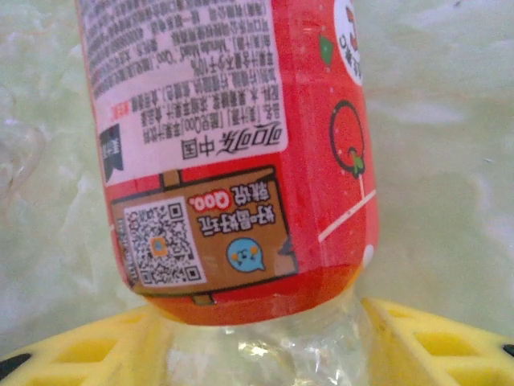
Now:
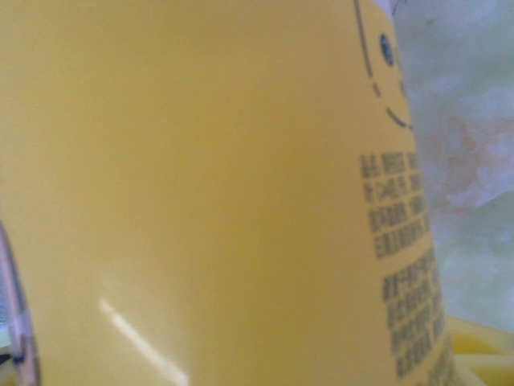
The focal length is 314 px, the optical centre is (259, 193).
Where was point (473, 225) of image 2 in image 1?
out of view
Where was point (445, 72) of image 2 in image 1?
out of view
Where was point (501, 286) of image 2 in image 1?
out of view
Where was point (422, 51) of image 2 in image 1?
out of view
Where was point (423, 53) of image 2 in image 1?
out of view
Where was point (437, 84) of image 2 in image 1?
out of view
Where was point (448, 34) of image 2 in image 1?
out of view
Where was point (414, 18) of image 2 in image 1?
out of view
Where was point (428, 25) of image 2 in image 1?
out of view
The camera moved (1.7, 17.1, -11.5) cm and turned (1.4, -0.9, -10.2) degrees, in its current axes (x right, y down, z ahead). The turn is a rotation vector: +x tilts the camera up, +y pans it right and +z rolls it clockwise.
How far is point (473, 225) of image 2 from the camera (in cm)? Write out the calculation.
In image 1: out of view, so can't triangulate
Depth by eye: about 17.0 cm
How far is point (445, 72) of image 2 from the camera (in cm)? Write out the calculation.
In image 1: out of view, so can't triangulate
Depth by eye: about 18.3 cm
